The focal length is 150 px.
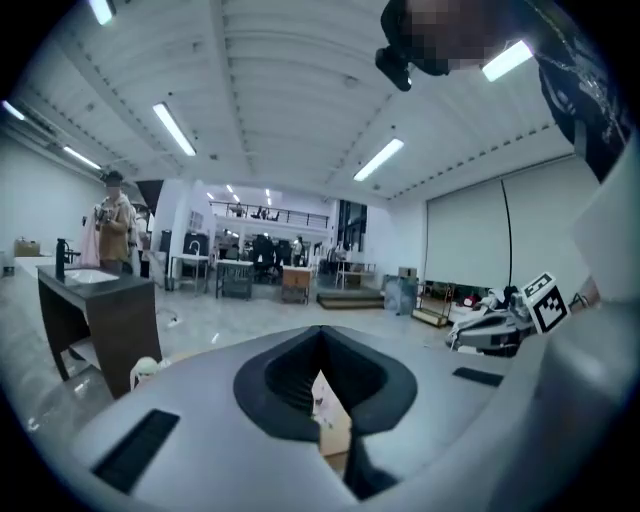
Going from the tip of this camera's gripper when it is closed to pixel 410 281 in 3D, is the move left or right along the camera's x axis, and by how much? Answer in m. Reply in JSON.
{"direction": "right", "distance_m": 1.926}

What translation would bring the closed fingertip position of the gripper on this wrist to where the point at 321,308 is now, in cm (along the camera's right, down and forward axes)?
(3.8, 108.9, 294.4)

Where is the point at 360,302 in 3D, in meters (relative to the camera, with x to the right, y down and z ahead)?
(0.968, 1.138, 3.380)

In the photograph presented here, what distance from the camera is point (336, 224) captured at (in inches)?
195.22

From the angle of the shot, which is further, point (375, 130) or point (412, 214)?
point (412, 214)

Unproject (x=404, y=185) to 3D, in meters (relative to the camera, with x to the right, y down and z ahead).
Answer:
(2.063, -1.668, 3.182)

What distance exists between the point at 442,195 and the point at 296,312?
13.090 feet

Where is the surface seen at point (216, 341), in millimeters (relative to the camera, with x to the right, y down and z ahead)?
(-1131, 964, 1333)

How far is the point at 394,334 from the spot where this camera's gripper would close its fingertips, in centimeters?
243.6

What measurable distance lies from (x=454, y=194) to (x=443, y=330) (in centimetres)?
270.4

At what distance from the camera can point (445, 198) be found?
2.64m

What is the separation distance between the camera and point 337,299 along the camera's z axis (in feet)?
11.19

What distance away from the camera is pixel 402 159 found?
7.554 ft

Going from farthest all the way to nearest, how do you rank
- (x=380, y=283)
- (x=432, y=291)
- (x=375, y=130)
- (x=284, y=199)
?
(x=284, y=199), (x=380, y=283), (x=432, y=291), (x=375, y=130)

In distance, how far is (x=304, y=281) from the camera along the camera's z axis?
317.8cm

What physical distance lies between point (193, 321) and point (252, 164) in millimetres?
3178

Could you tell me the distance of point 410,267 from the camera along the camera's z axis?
3.32m

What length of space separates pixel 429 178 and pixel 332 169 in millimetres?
2159

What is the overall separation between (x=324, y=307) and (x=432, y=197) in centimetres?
344.3

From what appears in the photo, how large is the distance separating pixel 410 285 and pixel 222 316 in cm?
354.5

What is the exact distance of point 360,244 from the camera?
482.4 centimetres

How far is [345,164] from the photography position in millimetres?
2695

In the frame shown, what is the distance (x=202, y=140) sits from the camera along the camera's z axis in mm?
1937

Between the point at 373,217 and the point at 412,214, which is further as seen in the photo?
the point at 373,217

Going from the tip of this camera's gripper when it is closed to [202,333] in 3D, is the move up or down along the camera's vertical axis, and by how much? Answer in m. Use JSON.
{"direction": "down", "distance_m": 0.885}

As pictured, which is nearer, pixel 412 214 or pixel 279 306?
pixel 279 306

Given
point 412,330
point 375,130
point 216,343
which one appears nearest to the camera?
point 216,343
